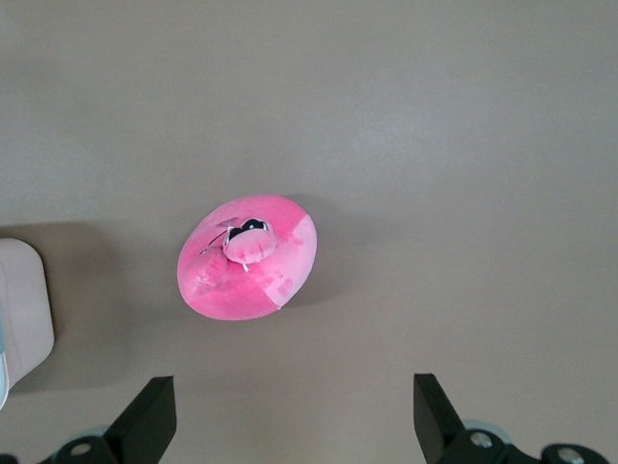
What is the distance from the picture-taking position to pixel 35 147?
1.962 feet

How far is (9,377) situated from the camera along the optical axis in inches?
20.11

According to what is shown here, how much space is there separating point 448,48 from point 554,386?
0.538m

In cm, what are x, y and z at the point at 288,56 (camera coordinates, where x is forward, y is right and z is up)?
(57.1, -2.9, 24.7)

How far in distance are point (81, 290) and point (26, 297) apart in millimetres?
76

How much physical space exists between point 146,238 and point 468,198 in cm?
48.0

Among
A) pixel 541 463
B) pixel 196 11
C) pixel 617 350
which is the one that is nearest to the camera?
pixel 541 463

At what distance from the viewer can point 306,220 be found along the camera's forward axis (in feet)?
1.717

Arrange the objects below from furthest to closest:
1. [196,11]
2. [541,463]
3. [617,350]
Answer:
1. [617,350]
2. [196,11]
3. [541,463]

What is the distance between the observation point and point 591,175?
1.894 ft

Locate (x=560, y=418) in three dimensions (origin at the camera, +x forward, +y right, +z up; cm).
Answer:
(62.5, 40.0, -29.6)

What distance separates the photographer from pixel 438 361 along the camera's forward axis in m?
0.620

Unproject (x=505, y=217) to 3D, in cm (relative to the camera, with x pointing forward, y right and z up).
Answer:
(58.9, 29.0, 2.1)

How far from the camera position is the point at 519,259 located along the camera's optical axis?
1.955ft

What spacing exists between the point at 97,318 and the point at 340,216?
0.404 metres

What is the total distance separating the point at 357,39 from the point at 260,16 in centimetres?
13.8

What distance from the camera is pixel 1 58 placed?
58.3cm

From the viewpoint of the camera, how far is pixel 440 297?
607 mm

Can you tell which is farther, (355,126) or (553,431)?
(553,431)

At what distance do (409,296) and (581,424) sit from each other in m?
0.352

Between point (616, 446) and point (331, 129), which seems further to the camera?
point (616, 446)

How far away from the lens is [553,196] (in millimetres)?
583
